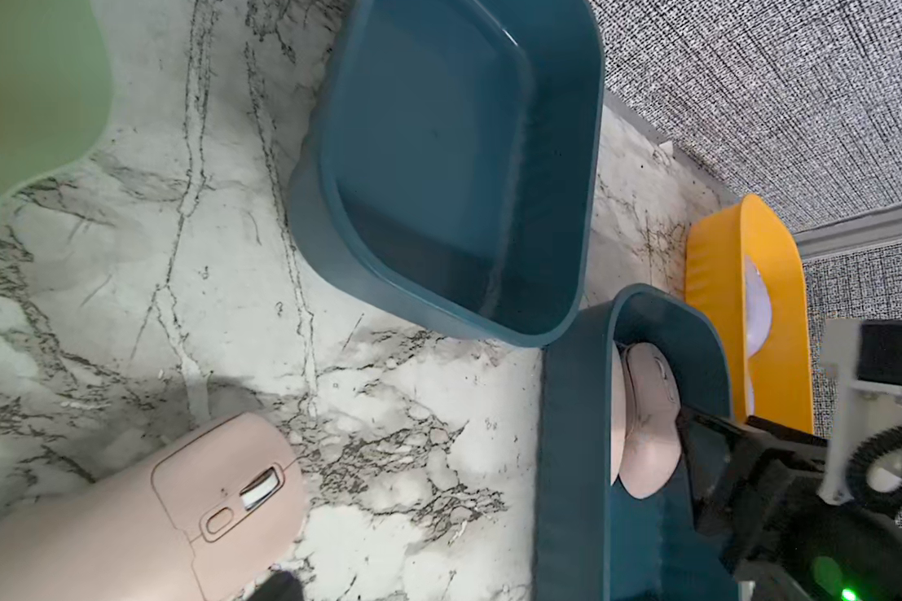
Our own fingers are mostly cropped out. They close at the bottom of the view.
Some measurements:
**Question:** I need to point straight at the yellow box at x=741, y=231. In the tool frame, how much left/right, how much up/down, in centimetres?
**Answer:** You'd move 20.0 cm right and 9.0 cm down.

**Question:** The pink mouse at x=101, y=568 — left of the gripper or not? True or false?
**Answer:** True

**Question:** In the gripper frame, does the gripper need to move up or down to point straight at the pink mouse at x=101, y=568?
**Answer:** It's down.

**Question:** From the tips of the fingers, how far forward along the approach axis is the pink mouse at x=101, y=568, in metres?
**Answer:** Roughly 0.052 m.

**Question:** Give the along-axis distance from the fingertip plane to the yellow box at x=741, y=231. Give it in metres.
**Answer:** 0.389 m or so.

